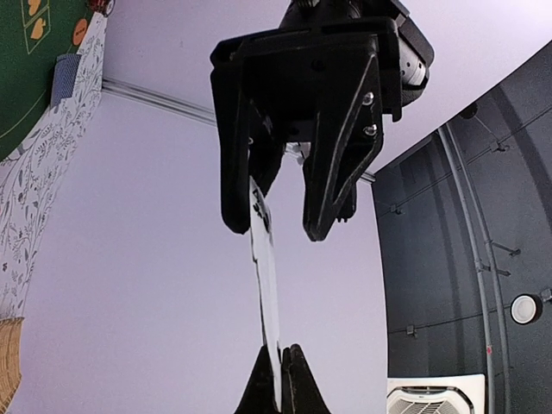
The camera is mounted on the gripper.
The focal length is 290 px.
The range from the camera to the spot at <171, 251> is 623mm.
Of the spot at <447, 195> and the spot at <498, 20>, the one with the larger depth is the spot at <447, 195>.
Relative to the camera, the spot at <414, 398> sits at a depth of 1546mm.
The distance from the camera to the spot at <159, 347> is 526mm.
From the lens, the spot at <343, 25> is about 119mm away.
